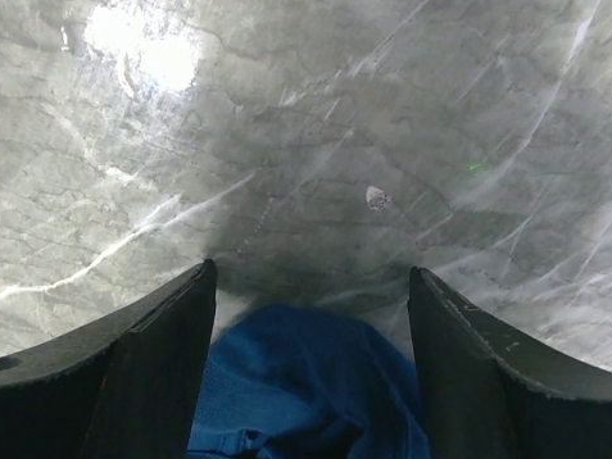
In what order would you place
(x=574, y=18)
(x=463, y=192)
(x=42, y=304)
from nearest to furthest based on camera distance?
(x=574, y=18) → (x=463, y=192) → (x=42, y=304)

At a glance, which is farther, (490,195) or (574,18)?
(490,195)

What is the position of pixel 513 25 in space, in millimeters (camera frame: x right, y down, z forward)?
(47, -46, 109)

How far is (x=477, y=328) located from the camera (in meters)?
0.095

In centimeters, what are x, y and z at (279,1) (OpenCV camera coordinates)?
(-0.6, -5.0, 10.9)

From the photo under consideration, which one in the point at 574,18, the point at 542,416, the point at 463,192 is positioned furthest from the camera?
the point at 463,192

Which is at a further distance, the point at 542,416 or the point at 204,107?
the point at 204,107

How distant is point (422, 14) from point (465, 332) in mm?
69

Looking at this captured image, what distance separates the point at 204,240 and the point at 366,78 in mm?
66

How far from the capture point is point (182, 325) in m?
0.118

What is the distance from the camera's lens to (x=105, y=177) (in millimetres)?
137

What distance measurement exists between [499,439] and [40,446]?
2.36 inches

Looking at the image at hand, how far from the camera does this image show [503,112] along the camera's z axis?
120mm

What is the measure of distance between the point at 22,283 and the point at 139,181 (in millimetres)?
58

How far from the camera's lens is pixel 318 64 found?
11.7cm

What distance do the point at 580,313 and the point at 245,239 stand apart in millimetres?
108

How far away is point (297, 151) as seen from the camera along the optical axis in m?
0.130

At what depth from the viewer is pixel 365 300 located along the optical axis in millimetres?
157

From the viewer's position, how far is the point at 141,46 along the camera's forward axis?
0.383 ft

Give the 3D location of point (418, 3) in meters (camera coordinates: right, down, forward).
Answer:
(0.025, -0.050, 0.108)

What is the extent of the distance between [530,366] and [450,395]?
25 millimetres

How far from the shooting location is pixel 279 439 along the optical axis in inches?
7.22
